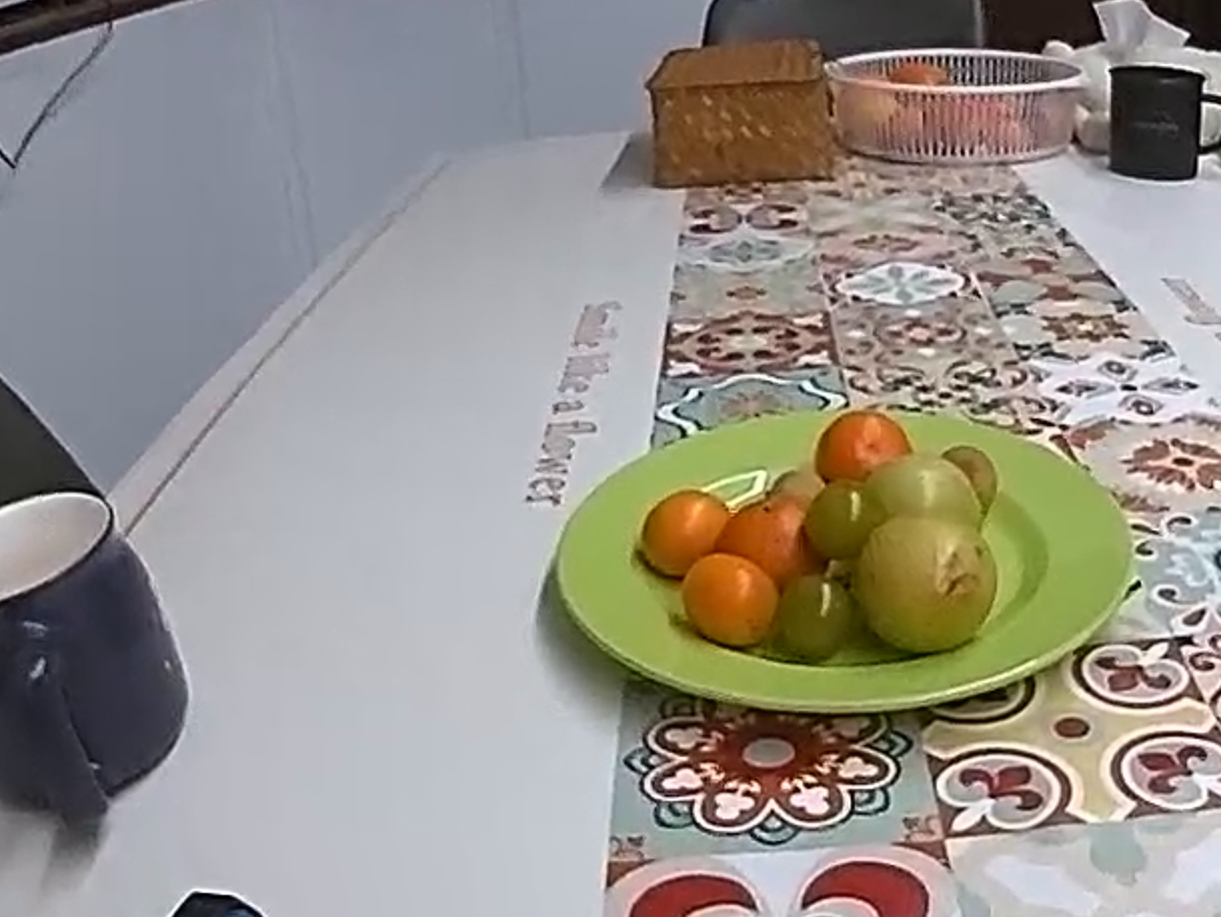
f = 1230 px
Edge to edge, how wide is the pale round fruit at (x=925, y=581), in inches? ~2 inches
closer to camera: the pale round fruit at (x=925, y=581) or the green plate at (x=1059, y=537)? The pale round fruit
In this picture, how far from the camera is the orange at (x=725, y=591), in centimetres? ~42 centimetres
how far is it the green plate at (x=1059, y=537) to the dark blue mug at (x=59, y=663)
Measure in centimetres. ~36 centimetres
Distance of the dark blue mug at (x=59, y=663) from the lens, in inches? ~14 inches
